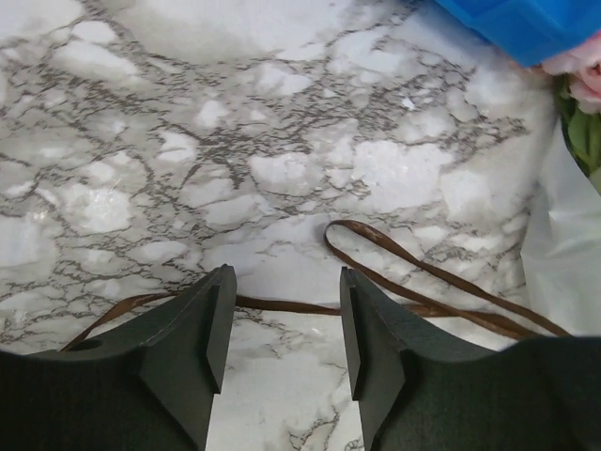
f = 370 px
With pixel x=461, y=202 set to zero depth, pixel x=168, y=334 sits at -149 mm.
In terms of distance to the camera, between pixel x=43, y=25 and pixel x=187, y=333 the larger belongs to pixel x=43, y=25.
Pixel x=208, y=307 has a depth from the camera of 110 mm.
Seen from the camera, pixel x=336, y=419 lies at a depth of 214 mm.
